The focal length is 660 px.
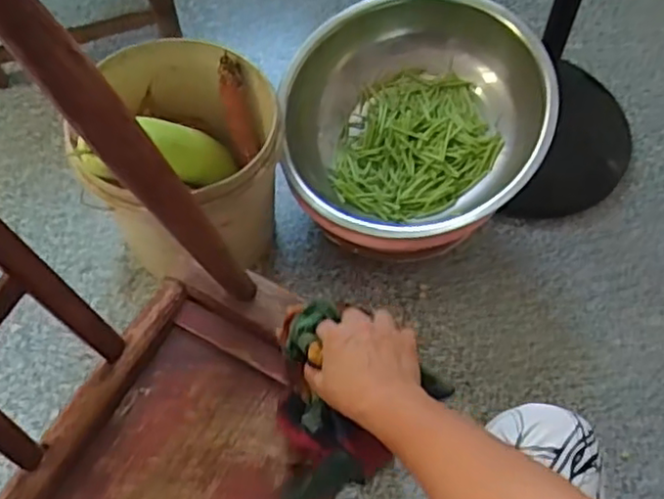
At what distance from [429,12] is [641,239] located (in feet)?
1.650

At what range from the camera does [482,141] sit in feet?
3.075

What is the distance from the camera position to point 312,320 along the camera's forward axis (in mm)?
568

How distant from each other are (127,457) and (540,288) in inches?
26.17

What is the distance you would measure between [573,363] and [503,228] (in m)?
0.240

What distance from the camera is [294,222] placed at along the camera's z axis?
1057 millimetres

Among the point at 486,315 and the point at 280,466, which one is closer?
the point at 280,466

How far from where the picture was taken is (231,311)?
2.096 ft

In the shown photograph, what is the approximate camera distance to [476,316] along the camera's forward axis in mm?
977

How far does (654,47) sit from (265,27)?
2.474 ft

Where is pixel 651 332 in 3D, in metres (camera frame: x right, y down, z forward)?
(0.476, 0.123, 0.970)

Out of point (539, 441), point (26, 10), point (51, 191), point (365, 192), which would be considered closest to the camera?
point (26, 10)

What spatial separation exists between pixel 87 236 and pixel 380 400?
71.7 centimetres

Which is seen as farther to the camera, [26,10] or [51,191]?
[51,191]

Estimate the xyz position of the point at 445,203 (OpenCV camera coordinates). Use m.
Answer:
(0.159, -0.065, 0.921)

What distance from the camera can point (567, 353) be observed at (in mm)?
959

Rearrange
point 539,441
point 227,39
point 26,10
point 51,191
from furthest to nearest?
point 227,39, point 51,191, point 539,441, point 26,10

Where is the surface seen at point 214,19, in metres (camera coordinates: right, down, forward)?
(-0.225, -0.442, 1.272)

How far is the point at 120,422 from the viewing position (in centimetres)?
59.3

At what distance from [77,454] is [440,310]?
56.4cm

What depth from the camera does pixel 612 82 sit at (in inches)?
48.07

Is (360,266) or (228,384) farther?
(360,266)

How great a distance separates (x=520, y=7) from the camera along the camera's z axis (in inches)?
52.08
